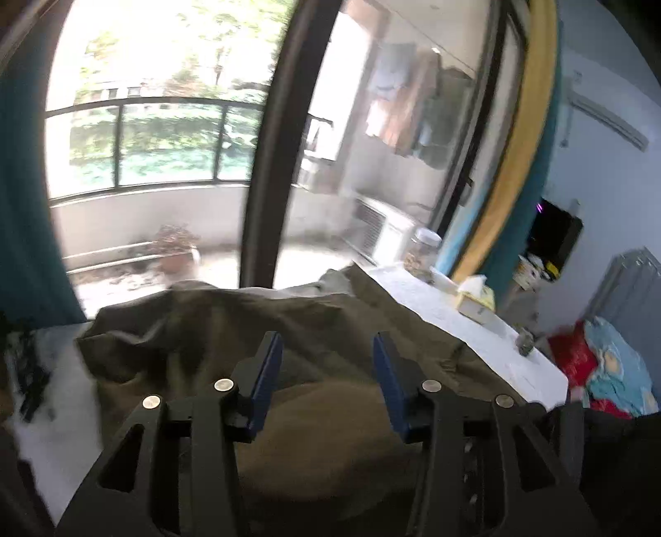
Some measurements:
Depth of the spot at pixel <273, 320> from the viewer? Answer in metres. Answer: It's roughly 0.282 m from the lens.
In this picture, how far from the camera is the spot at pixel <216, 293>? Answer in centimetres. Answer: Approximately 27.4 cm.
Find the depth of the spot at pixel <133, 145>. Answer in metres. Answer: 1.029 m from the camera.
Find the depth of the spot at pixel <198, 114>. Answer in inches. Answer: 47.3 in.
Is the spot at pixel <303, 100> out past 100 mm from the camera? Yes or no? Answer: yes
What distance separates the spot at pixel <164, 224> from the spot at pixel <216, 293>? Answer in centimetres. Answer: Just about 143.1 cm.
